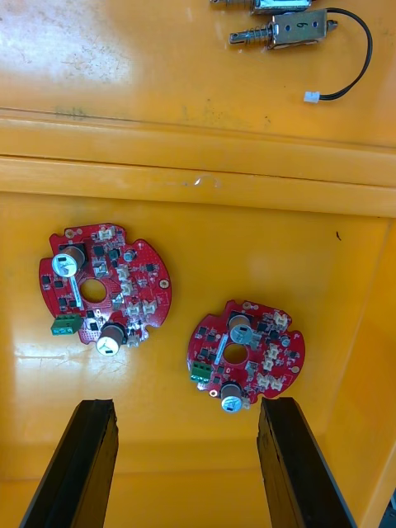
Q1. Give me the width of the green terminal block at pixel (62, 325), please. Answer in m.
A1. approx. 0.013 m

